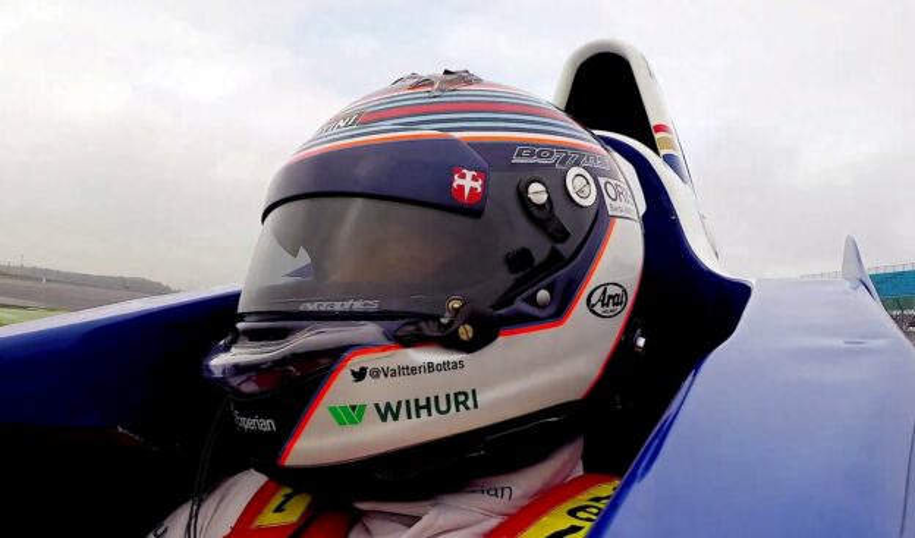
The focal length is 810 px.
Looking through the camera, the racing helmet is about 50.3 cm away.
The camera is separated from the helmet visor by 50.7 cm.
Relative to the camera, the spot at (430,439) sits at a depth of 47.9 cm.
